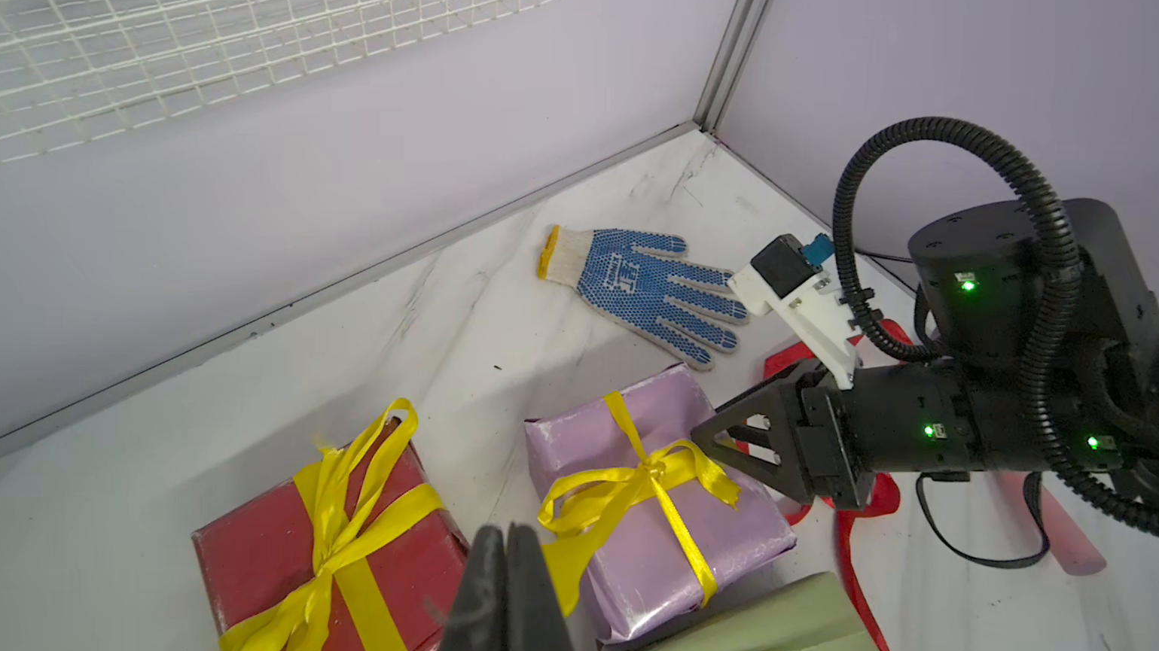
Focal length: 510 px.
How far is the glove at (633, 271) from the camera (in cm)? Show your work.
Real size: about 19.1 cm
Edge pixels: (556, 226), (713, 318)
Size in pixels = sqrt((713 - 556)^2 + (318 - 226)^2) = 182 px
Distance from the camera = focal length * real size / size in pixels = 510 * 19.1 / 182 = 53.5 cm
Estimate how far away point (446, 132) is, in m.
0.510
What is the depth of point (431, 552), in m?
0.315
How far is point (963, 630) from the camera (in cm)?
37.6
